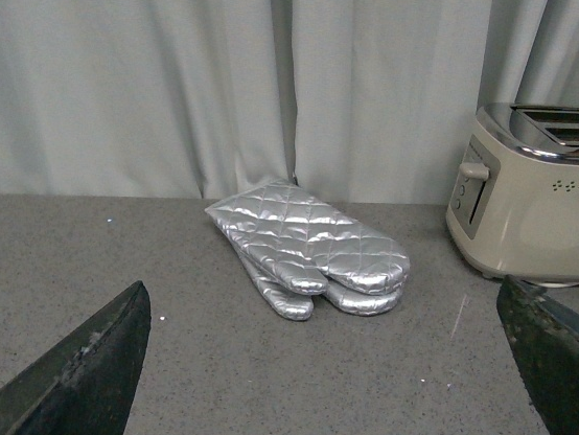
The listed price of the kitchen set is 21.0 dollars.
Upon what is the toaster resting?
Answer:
The toaster is resting on the speckled grey surface.
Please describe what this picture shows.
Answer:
The picture shows quilted silver oven mitts lying on a speckled grey surface in front of a pale curtain, with a cream toaster at the right and dark gripper fingers at the lower edges.
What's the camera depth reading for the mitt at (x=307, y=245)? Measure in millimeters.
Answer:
540
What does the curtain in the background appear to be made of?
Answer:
The curtain appears to be made of fabric.
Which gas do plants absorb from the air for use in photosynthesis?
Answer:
Plants absorb carbon dioxide from the air for photosynthesis.
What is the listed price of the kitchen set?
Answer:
The listed price of the kitchen set is 21.0 dollars.
